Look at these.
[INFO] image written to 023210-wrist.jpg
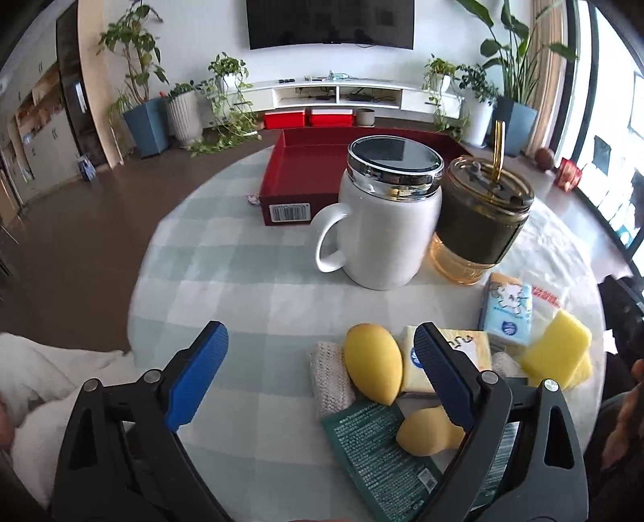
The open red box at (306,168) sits 35 centimetres from the camera.
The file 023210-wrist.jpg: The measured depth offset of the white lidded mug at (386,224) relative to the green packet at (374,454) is 5 centimetres.
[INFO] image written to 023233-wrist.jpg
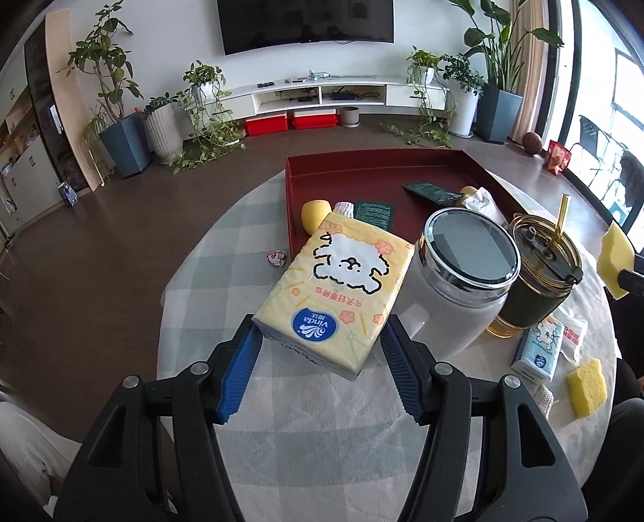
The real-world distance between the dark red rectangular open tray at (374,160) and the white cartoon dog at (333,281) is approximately 36 centimetres.
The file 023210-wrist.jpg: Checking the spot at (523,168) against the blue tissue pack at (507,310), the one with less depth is the blue tissue pack at (507,310).
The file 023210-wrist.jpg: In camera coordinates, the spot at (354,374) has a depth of 14 centimetres.
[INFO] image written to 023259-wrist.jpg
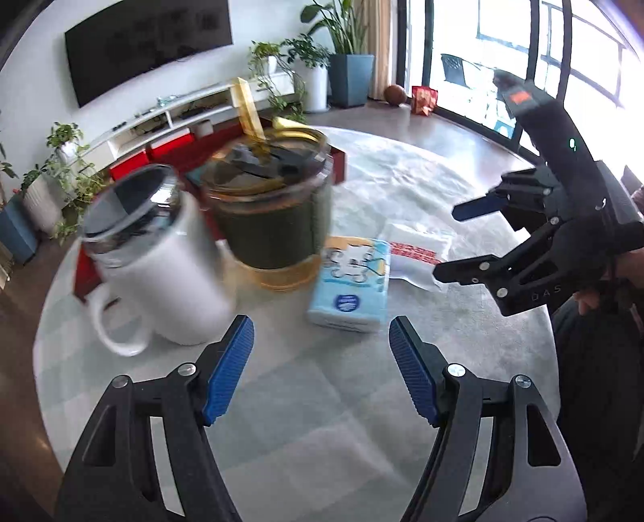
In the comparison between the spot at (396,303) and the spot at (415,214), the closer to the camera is the spot at (396,303).
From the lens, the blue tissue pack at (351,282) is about 18 centimetres away.
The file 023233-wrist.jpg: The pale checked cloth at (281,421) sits 17 centimetres from the camera.
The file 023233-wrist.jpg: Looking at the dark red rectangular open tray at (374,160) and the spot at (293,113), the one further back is the spot at (293,113).
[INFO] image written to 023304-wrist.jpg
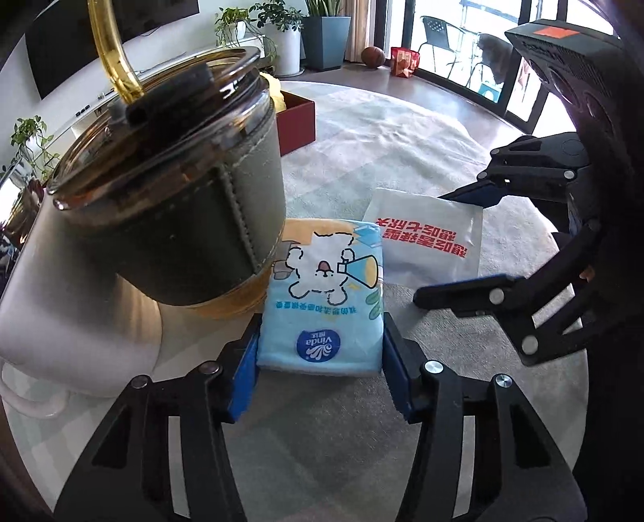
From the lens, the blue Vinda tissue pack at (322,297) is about 10 centimetres away.
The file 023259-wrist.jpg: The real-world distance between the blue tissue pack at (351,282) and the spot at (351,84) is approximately 221 centimetres.
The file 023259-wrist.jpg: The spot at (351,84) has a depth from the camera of 177 centimetres.
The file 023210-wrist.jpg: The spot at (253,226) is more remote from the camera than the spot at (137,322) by 8 centimetres.
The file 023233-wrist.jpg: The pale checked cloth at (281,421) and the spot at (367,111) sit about 227 centimetres from each other.
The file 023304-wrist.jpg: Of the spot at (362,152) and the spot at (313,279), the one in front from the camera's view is the spot at (313,279).
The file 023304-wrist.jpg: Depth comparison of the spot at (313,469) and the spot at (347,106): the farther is the spot at (347,106).
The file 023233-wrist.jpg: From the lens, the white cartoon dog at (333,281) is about 11 centimetres away.
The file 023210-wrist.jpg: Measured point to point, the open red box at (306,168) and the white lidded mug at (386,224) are 23 centimetres apart.
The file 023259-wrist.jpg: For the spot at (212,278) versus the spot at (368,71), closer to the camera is the spot at (212,278).
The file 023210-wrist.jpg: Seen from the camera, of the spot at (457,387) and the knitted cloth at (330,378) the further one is the knitted cloth at (330,378).
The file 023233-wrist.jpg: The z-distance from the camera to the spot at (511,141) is 175 centimetres.
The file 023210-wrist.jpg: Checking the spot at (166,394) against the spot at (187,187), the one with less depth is the spot at (166,394).
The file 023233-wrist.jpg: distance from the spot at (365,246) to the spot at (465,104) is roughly 212 centimetres
